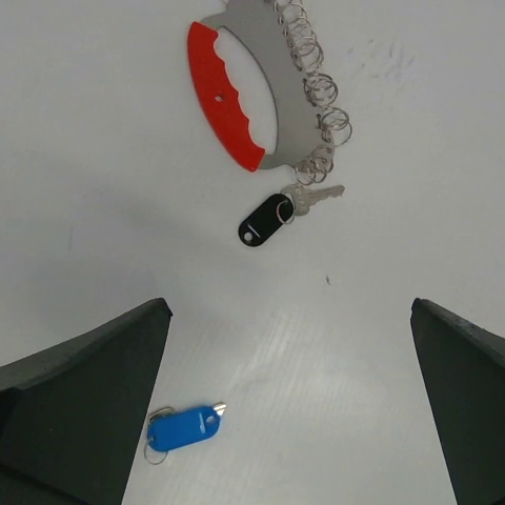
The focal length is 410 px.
(1) Tell me how far into the scene the blue key at (172, 430) sits, measured from the camera. Give it in cm.
Solution: approx. 27.6cm
(2) Tell me how far into the scene the curved red plastic segment at (217, 94) sits, measured from the camera. Give it in cm.
Solution: approx. 30.9cm
(3) Tell me how far into the scene the black-tagged key at (273, 215) sits, measured from the camera. Give it in cm.
Solution: approx. 31.0cm
(4) longest dimension the black-tagged key at (273, 215)
Give it in cm.
Solution: approx. 4.9cm
(5) i wonder if the black-tagged key at (273, 215) is wider than 4cm
Answer yes or no.
Solution: no
